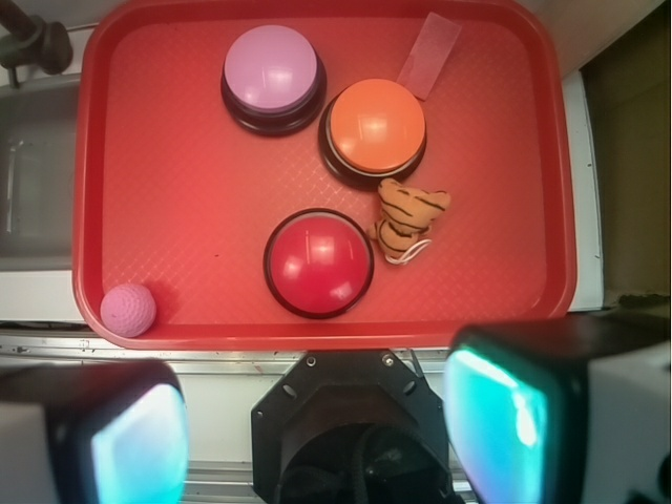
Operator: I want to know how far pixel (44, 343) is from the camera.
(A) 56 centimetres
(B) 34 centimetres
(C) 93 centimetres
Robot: (B)
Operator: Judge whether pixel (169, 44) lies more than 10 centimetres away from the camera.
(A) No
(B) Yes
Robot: (B)
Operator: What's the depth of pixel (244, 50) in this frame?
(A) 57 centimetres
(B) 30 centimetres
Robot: (B)
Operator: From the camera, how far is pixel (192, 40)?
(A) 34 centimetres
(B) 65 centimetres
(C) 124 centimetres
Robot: (A)
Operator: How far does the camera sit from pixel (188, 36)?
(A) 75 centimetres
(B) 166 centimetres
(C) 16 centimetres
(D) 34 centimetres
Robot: (D)
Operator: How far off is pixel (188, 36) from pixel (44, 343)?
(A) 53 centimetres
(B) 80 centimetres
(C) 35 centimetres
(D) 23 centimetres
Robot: (C)
